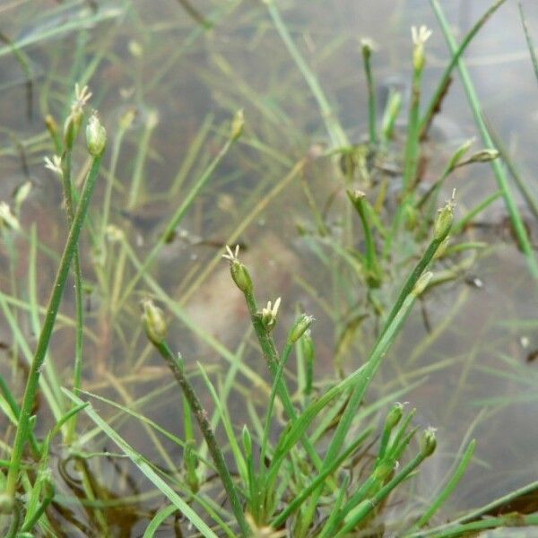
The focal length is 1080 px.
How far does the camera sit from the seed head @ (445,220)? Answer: Close to 93mm.
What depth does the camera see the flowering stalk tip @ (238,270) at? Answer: The flowering stalk tip @ (238,270) sits about 93mm away.
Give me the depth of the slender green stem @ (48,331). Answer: About 96mm from the camera.
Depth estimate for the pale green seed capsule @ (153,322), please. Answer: 88mm.
